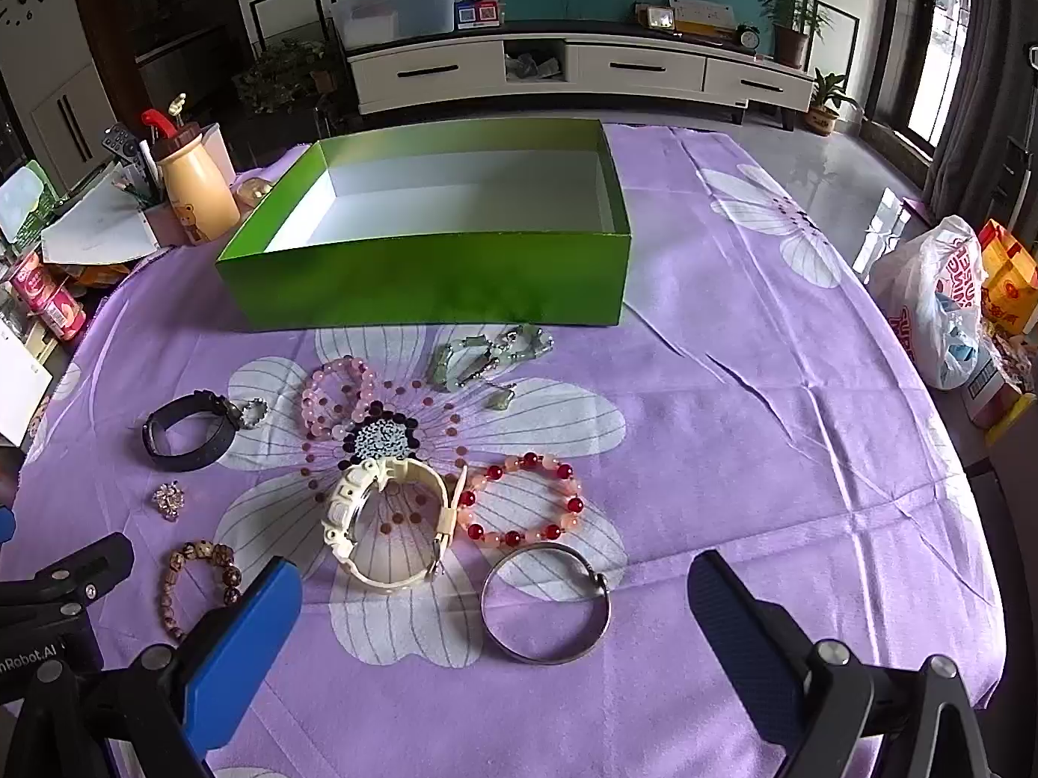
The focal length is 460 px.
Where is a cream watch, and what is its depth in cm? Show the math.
Position in the image: (353, 491)
Endpoints: (327, 507), (452, 535)
Apparent size = √((452 - 327)² + (535 - 507)²) = 128 px
True size ≈ 5.9 cm
Distance from the camera = focal length · true size / apparent size = 460 · 5.9 / 128 = 21.2 cm
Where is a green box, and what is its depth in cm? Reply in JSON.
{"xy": [473, 220], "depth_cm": 37.6}
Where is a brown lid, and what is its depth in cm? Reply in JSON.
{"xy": [191, 133], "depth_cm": 33.1}
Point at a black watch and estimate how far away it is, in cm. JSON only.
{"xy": [232, 416], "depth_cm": 26.8}
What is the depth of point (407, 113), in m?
1.591
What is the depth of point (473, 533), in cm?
22.7
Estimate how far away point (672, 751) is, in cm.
15.9
